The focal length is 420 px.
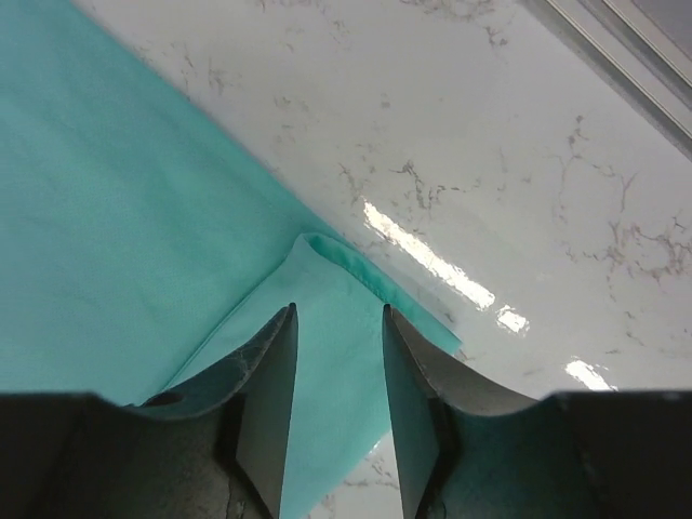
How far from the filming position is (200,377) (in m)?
0.088

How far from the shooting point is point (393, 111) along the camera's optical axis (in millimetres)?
193

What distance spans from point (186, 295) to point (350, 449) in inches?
4.59

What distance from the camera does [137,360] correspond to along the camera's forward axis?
8.17 inches

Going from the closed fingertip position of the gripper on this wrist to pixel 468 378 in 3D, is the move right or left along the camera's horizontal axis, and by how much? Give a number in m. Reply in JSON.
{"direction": "right", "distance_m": 0.027}

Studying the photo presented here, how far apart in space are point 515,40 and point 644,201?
0.336 feet

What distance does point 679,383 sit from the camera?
22.8 cm

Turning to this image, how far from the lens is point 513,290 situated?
0.213m

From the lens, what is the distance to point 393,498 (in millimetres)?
230

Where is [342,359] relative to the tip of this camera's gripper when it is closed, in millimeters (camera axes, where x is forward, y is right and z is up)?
(65, 1, -29)

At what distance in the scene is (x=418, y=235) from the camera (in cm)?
20.5

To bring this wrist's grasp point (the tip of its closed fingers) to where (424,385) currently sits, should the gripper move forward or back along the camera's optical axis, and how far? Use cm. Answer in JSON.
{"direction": "back", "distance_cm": 6.7}

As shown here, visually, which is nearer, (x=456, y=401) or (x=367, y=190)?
(x=456, y=401)

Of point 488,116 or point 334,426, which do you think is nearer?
point 488,116

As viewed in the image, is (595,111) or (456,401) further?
(595,111)

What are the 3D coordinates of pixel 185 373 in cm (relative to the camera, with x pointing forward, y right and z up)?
(21.0, -7.9, -5.6)

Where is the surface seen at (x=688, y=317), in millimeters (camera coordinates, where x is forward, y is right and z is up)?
(221, 182, -30)

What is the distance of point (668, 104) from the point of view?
0.200m

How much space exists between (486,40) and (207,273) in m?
0.168

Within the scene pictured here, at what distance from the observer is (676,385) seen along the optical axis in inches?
8.97

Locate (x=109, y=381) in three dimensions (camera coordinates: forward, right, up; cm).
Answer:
(20.9, -11.7, -6.0)

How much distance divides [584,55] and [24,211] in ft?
0.880

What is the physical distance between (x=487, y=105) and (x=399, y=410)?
15.0 centimetres

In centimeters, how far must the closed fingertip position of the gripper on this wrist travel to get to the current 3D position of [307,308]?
6.1

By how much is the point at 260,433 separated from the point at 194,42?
0.171 m

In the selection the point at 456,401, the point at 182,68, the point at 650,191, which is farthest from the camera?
the point at 650,191

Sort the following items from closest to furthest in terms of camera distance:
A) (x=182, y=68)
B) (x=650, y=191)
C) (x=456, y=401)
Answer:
(x=456, y=401) < (x=182, y=68) < (x=650, y=191)
